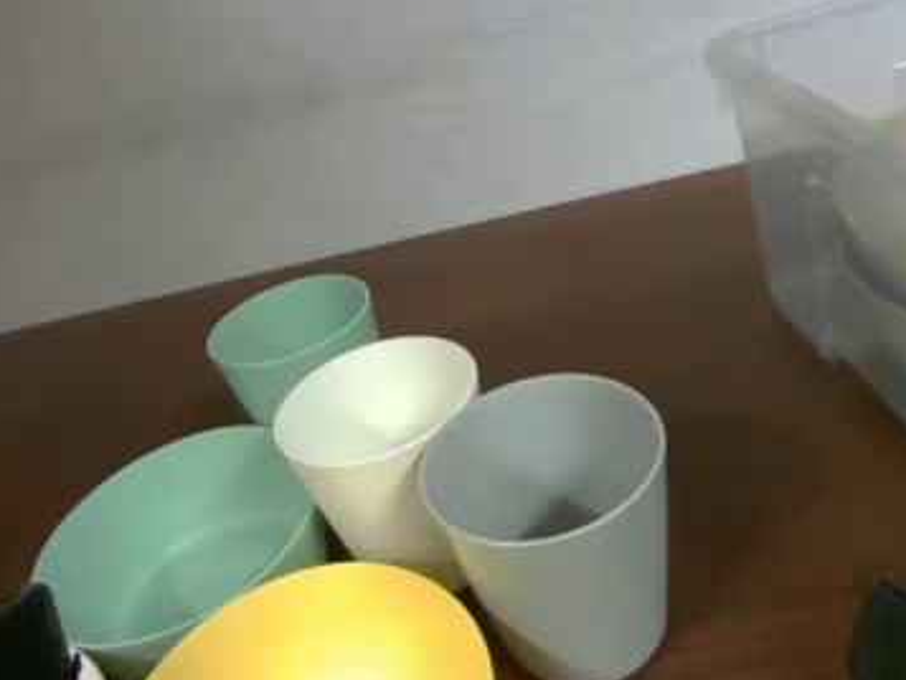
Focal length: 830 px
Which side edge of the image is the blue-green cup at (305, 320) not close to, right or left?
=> right
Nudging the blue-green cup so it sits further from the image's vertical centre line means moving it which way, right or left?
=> left
